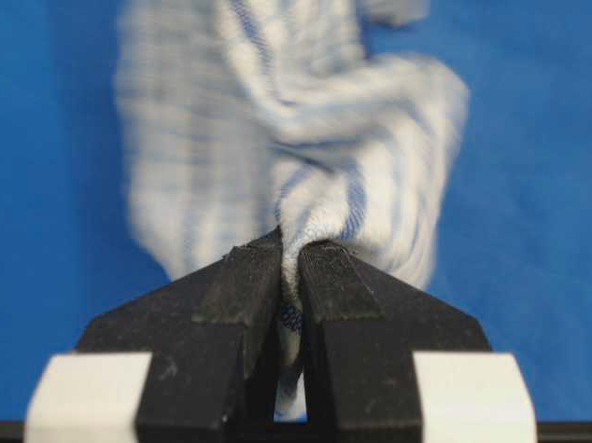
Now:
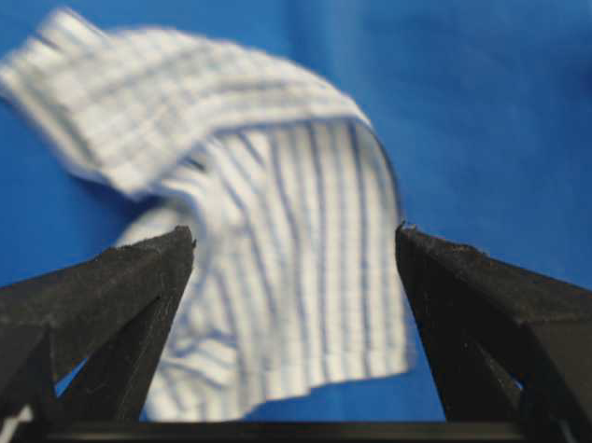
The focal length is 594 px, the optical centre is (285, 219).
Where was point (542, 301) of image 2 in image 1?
on the gripper
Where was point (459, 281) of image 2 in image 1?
on the gripper
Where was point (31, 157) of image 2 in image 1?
out of view
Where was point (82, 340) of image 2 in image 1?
on the gripper
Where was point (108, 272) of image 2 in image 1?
on the gripper
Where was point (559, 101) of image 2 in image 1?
out of view
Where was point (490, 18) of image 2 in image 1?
out of view
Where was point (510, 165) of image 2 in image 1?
out of view
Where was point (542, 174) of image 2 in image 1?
out of view
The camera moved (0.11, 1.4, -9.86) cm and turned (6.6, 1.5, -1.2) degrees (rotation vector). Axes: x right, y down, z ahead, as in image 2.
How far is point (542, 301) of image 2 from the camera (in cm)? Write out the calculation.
Match in image 1: it moves with the camera, so can't triangulate
Depth by eye ≈ 10.1 cm
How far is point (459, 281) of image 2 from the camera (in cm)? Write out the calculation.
Match in image 1: it moves with the camera, so can't triangulate
Depth by eye ≈ 11.5 cm
